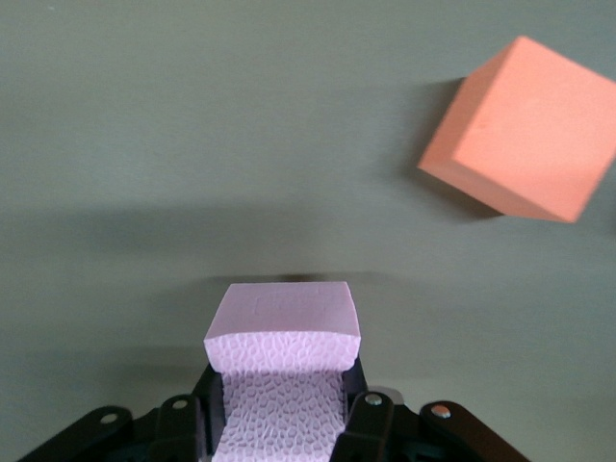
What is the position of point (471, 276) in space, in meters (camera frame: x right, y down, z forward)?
(0.099, 0.027, 0.228)

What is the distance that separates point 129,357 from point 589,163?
0.278 m

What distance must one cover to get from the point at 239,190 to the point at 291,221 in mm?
37

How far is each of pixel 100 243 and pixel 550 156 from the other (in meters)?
0.253

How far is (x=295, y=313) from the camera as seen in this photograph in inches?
5.98

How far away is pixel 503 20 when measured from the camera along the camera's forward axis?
0.211 m

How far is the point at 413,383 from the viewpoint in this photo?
23.8 cm

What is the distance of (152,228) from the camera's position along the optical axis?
233 millimetres

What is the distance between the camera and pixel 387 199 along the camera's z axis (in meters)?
0.224

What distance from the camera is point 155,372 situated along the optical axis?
9.51 inches

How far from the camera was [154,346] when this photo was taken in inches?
9.45

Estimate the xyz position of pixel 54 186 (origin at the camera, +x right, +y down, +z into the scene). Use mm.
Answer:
(-161, -29, 232)

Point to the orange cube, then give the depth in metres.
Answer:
[525, 144], 0.162 metres

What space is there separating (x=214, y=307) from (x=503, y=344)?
184 mm

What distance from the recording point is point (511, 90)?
16.0cm

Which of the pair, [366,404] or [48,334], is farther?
[48,334]

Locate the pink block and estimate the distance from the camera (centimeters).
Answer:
(283, 361), 13.8 centimeters

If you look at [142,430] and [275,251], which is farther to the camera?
[275,251]

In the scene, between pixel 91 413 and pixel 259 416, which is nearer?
pixel 91 413
